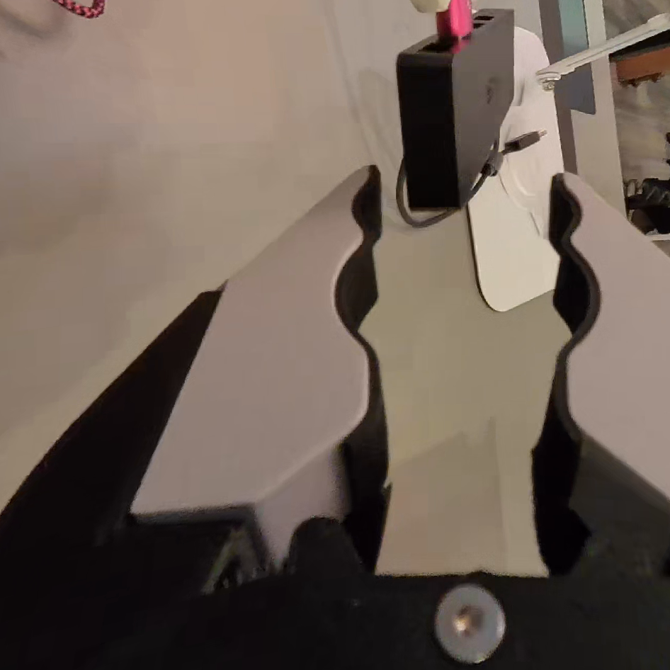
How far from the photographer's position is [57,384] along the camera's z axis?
0.223 meters

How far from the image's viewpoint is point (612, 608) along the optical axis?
0.051 m

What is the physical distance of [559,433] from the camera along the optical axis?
0.073 m

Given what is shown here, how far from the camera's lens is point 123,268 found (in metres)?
0.233

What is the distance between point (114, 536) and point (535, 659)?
0.044 m

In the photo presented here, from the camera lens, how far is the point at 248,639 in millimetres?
57

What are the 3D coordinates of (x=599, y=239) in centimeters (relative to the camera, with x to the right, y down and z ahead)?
(4.9, -1.7, 9.6)

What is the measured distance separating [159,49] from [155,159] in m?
0.045

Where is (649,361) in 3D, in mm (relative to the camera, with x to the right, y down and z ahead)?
(44, 4, 74)

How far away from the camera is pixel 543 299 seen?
460mm

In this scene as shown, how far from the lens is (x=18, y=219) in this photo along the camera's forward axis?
211 mm

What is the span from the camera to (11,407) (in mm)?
215
